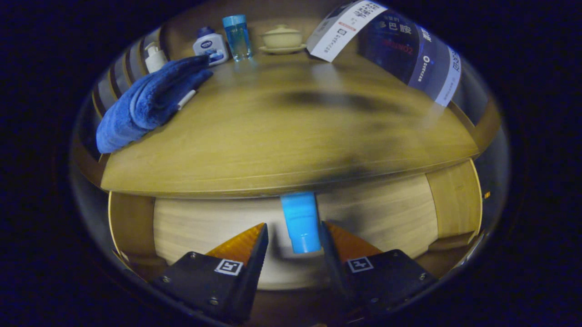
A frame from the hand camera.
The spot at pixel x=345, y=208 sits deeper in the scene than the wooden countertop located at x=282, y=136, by 8 centimeters.
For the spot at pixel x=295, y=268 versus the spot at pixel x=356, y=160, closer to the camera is the spot at pixel x=356, y=160.
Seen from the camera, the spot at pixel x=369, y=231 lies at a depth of 15 centimeters.
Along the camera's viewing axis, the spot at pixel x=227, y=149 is 8 centimeters out.
